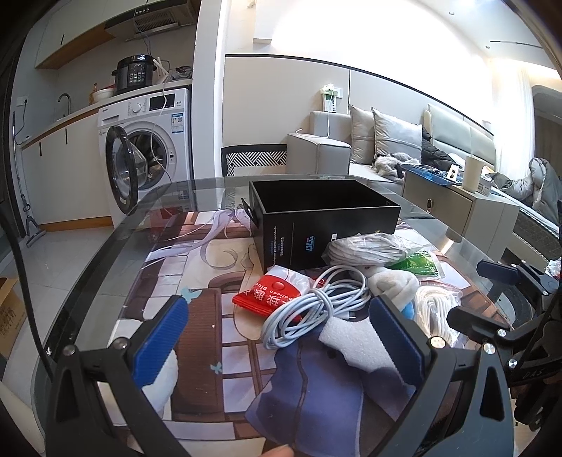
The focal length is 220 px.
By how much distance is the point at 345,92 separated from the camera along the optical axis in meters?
1.484

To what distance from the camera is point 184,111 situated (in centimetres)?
93.6

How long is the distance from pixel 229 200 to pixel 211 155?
2.705ft

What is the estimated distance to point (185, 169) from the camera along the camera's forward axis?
1.092 metres

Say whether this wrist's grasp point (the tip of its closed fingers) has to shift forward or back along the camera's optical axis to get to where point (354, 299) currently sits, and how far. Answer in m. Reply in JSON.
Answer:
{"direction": "forward", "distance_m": 0.046}

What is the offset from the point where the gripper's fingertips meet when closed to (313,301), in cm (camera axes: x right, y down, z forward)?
(2.6, 1.7, 2.8)

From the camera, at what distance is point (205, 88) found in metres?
0.923

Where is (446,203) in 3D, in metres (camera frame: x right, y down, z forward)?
(0.652, -0.120, 0.649)

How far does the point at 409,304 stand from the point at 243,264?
0.187 metres

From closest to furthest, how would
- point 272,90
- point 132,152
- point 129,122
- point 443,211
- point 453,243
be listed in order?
point 453,243 → point 443,211 → point 132,152 → point 129,122 → point 272,90

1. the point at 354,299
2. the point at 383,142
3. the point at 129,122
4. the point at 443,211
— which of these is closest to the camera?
the point at 354,299

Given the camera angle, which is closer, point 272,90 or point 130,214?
point 130,214

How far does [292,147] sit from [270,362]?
59.17 inches

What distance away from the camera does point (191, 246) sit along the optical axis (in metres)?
0.282

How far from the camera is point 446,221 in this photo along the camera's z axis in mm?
665

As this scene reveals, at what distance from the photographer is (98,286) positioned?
19.2cm

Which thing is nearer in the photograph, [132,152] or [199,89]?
[132,152]

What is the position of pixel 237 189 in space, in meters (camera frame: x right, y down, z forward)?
(-0.104, -0.110, 0.523)

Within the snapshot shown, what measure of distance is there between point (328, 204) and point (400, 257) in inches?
6.37

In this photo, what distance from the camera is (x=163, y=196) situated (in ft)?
1.565

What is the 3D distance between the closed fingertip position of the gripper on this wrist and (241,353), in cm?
7.0

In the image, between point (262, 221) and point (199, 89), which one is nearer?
point (262, 221)

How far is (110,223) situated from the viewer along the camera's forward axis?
1.245m

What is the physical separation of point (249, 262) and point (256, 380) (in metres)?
0.148

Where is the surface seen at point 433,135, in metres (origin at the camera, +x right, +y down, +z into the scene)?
(1.530, -0.976, 1.574)

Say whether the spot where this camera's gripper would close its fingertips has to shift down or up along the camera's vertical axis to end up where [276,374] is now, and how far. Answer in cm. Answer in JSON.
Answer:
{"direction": "down", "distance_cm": 6.9}

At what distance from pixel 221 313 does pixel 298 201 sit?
0.680 feet
